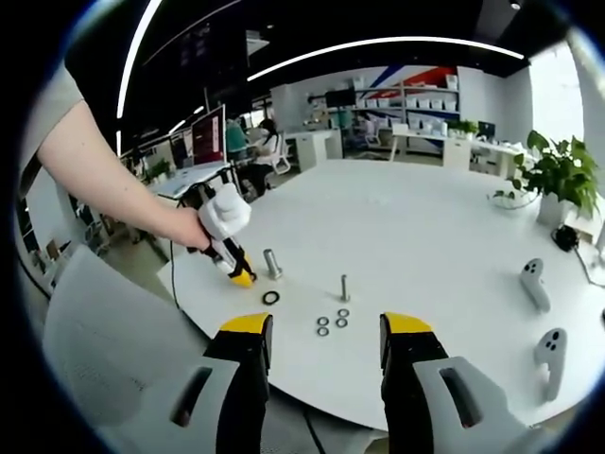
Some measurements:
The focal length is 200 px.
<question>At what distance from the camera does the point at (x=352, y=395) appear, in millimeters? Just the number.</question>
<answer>183</answer>
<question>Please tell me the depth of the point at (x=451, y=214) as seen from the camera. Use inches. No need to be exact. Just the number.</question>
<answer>20</answer>
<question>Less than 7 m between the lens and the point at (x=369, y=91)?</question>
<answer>yes</answer>
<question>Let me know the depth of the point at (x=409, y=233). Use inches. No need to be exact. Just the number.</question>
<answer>18</answer>
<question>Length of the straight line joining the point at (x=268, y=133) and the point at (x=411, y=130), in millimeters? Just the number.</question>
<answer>2143</answer>
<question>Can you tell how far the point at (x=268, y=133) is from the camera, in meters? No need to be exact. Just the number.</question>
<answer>2.51</answer>
